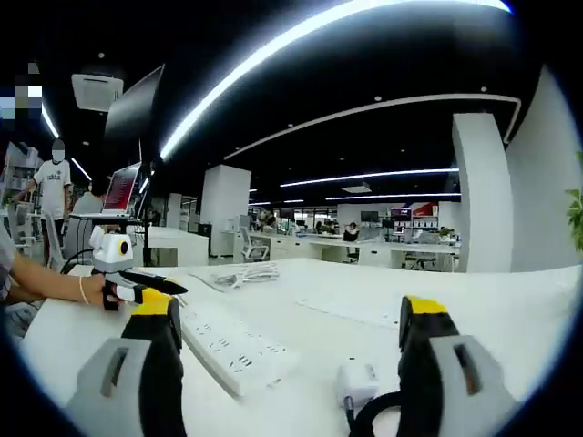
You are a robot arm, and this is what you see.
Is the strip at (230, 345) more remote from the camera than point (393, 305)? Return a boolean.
False
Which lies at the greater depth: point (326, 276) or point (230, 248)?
Point (230, 248).
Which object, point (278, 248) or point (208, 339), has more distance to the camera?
Point (278, 248).
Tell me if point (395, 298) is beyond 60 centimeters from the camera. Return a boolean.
False
